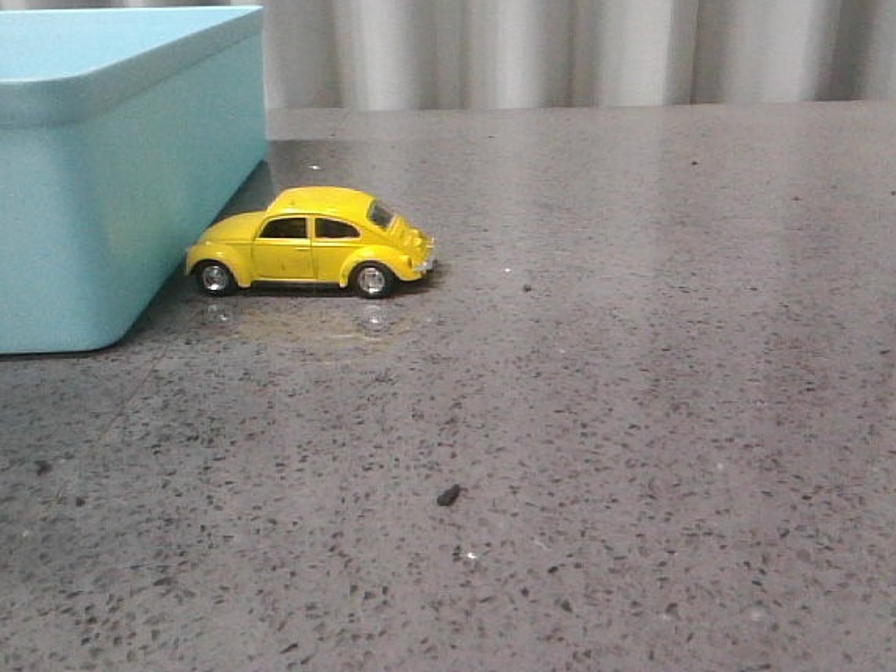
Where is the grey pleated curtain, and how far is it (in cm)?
(514, 11), 69.0 cm
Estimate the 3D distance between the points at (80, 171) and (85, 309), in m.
0.051
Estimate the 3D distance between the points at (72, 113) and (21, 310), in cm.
7.6
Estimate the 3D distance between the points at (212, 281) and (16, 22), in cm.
33.0
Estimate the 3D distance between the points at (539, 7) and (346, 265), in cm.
46.2
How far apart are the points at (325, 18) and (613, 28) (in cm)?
28.6
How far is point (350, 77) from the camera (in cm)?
78.2
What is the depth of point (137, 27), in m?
0.529
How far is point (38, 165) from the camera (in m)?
0.253
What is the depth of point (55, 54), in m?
0.530
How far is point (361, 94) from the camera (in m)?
0.755
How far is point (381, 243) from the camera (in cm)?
32.9
